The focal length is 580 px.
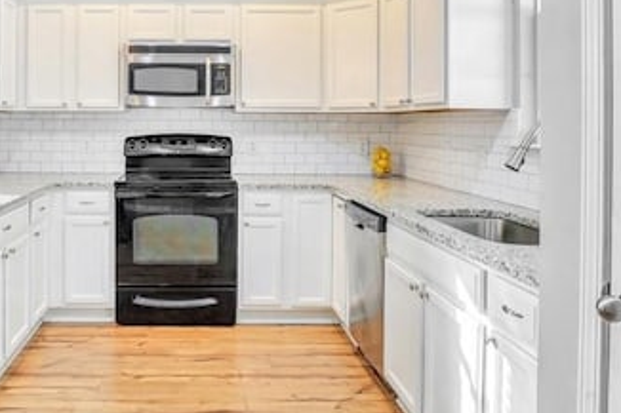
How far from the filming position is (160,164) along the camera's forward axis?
13.3ft

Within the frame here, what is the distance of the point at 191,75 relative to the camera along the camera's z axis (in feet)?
12.4

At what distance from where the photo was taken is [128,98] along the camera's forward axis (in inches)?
147

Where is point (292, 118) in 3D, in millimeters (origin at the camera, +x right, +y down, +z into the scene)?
(-149, -653, 4335)

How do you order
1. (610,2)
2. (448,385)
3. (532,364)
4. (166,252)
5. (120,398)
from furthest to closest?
(166,252) → (120,398) → (448,385) → (532,364) → (610,2)

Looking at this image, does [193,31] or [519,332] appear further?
[193,31]

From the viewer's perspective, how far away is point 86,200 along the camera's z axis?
3.58m

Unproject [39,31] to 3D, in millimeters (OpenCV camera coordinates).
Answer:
(-1855, -1195, 3644)

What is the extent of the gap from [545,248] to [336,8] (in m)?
2.84

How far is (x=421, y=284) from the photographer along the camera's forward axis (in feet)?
8.13

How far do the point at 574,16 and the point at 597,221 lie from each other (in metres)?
0.42

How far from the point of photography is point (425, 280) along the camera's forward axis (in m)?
2.45

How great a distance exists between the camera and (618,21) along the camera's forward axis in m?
1.22

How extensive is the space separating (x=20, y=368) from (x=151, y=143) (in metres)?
1.75

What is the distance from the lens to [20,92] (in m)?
3.62

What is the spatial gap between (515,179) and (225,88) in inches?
73.7

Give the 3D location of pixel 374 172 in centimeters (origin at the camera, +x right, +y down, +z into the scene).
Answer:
(43, -26, 443)

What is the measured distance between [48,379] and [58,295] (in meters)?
0.82

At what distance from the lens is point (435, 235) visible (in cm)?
230

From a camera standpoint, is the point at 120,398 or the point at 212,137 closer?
the point at 120,398

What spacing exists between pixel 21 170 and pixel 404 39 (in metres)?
2.79

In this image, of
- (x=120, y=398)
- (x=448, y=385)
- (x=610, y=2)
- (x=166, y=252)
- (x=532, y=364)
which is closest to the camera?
(x=610, y=2)

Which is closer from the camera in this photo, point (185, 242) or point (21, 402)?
point (21, 402)
